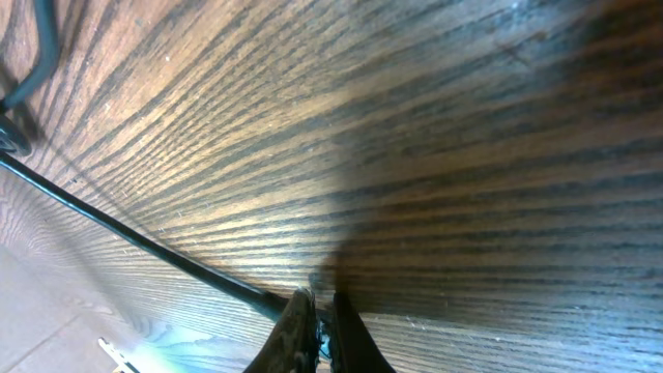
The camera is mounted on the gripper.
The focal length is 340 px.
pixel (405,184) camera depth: 0.06 m
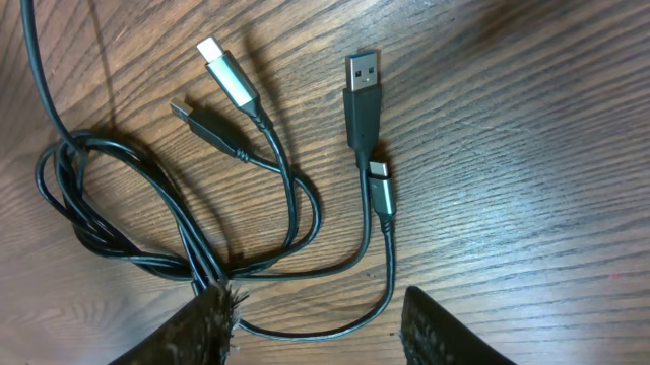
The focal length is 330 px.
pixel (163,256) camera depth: 0.24 m
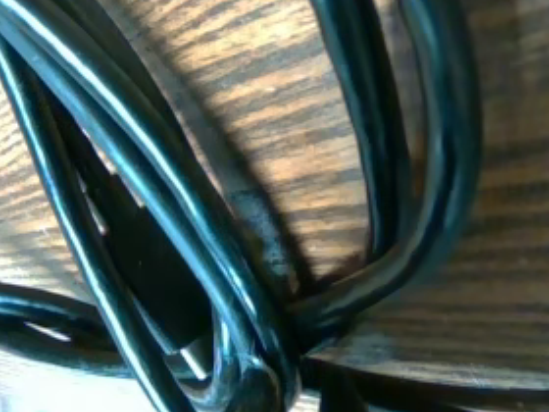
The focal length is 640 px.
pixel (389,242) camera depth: 0.07 m
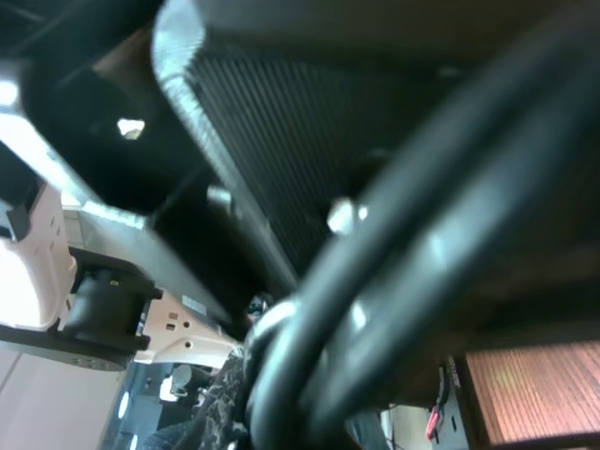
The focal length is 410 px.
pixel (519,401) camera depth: 0.37 m
